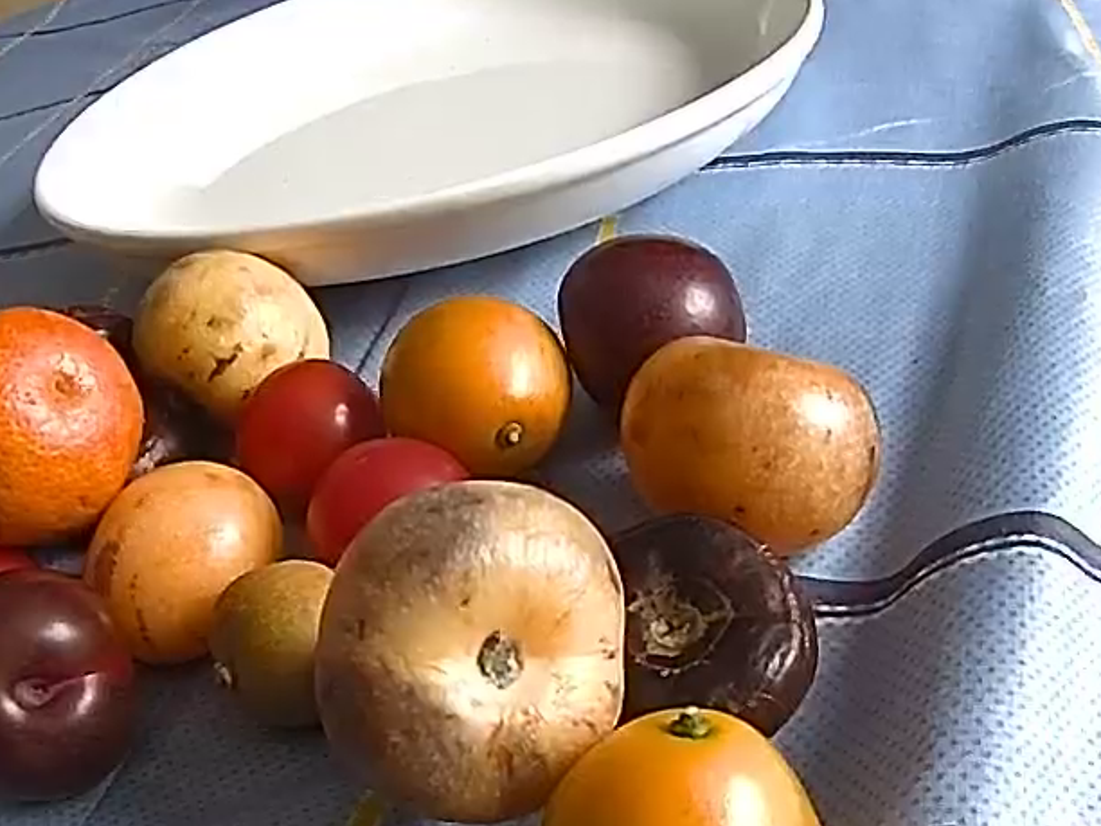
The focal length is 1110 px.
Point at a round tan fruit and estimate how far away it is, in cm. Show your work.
Position in the image: (465, 672)
Endpoints: (464, 819), (474, 481)
Size in pixels = sqrt((474 - 464)^2 + (819 - 481)^2) = 338 px
Real size: about 4.4 cm
Depth = focal length * real size / size in pixels = 1110 * 4.4 / 338 = 14.4 cm
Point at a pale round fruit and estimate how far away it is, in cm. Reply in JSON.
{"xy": [195, 526], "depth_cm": 19.9}
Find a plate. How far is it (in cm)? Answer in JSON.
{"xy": [475, 103], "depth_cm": 36.2}
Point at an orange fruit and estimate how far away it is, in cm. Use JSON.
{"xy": [26, 413], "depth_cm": 19.5}
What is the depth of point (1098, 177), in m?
0.244
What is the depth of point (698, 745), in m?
0.127
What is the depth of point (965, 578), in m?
0.164
